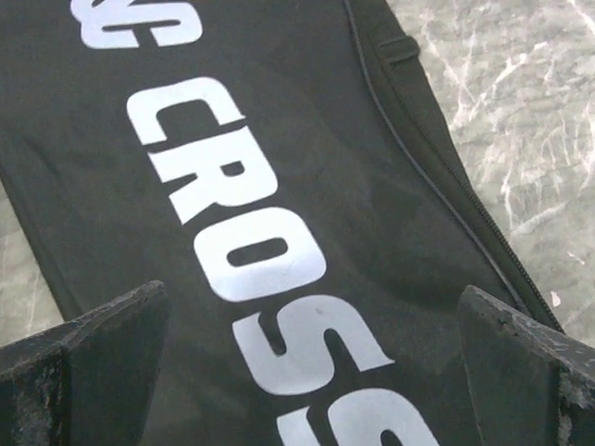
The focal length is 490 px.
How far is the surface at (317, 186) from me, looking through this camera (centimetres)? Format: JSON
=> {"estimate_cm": 22.0}
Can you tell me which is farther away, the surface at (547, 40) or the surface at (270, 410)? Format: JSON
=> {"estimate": "surface at (547, 40)"}
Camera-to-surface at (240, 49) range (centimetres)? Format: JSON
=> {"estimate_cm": 26.7}
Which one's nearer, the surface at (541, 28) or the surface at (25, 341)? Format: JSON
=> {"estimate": "surface at (25, 341)"}
